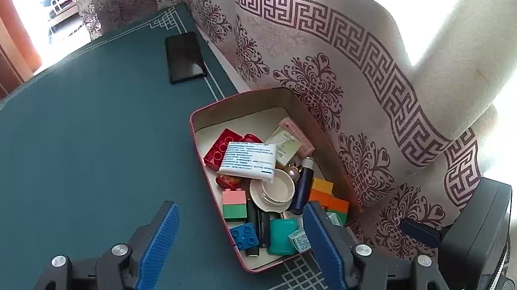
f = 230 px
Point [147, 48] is 0 millimeters above the table.
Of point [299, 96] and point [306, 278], point [306, 278] is lower.
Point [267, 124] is 0 millimeters above the table.
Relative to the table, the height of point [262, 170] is 68 millimeters.
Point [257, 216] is 25 millimeters above the table.
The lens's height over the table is 329 millimeters.
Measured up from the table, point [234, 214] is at 36 millimeters.
